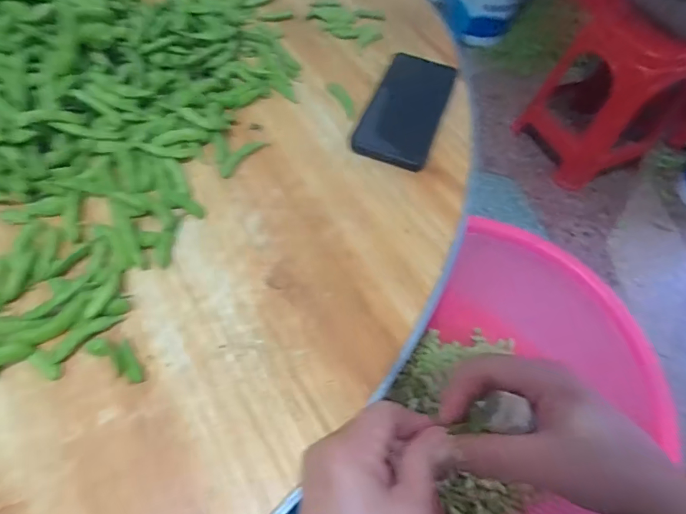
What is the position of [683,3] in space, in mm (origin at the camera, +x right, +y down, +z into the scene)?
(950, -706, 1154)

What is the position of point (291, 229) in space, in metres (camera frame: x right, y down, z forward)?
(-0.044, -0.023, 0.354)

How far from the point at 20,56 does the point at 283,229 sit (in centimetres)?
27.5

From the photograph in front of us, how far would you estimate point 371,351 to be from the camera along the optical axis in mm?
304

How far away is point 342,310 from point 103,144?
0.255m

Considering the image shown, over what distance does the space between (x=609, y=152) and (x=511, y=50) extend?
0.758m

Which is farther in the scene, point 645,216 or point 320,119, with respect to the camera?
point 645,216

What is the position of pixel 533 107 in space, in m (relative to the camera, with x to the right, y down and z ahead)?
(0.694, -0.544, 1.511)

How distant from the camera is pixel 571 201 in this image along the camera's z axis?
1.354 m

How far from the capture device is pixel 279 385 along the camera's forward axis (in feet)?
0.951

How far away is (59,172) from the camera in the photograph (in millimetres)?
359

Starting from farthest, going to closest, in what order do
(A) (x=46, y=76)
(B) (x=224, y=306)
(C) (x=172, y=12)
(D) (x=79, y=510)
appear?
(C) (x=172, y=12) > (A) (x=46, y=76) > (B) (x=224, y=306) > (D) (x=79, y=510)

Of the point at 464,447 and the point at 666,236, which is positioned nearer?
the point at 464,447

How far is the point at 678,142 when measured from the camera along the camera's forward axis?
4.743 feet

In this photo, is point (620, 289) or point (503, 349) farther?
point (620, 289)

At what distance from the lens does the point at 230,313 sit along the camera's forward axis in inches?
12.38

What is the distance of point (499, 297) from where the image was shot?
0.601 m

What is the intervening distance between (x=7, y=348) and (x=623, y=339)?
58.9 centimetres

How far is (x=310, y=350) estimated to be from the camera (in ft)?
0.993

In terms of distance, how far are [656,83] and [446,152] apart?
116.8 centimetres

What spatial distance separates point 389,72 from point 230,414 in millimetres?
375

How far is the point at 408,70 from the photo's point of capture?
1.476 feet

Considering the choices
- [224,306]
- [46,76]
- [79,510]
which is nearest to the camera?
[79,510]
